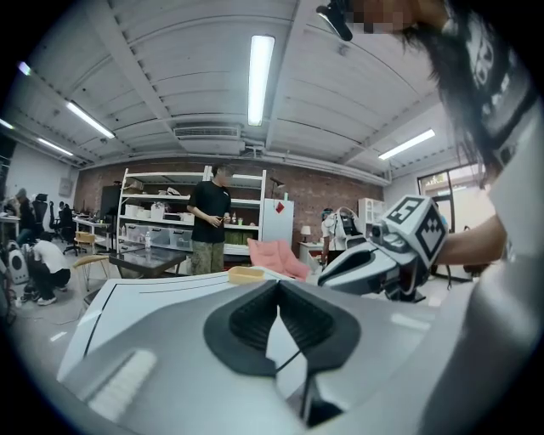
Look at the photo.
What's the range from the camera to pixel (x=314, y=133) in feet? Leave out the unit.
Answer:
7.8
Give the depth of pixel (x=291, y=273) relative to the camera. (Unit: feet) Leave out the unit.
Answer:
5.5
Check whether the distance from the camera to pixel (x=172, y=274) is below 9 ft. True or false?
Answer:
True
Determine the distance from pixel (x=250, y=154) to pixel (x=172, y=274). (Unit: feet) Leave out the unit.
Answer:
9.7
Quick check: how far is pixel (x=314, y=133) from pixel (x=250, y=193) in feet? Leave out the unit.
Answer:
6.2
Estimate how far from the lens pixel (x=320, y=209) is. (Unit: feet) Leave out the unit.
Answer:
10.4
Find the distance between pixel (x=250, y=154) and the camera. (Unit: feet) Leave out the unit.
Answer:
9.2
